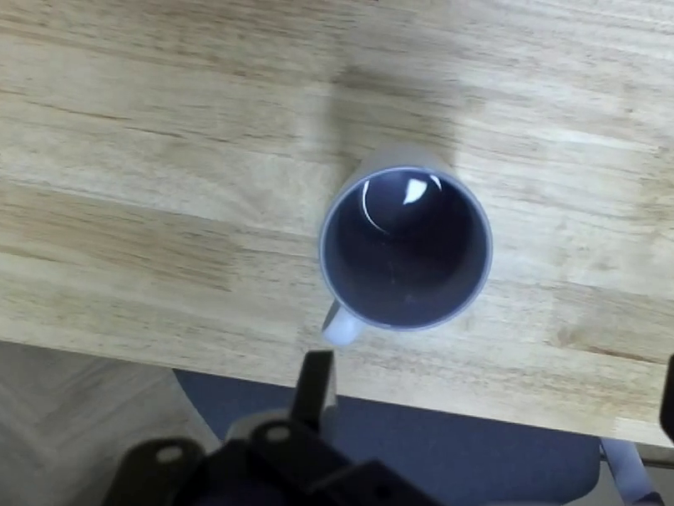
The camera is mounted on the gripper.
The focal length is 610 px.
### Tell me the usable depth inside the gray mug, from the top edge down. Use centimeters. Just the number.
12.2

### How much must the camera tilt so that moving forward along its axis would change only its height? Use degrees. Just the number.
19

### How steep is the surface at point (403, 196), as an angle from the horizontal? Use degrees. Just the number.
1

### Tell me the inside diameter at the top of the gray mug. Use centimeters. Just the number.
7.8

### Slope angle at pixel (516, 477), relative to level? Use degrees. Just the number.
2

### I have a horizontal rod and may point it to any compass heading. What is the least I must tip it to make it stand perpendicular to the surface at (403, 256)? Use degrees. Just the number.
6

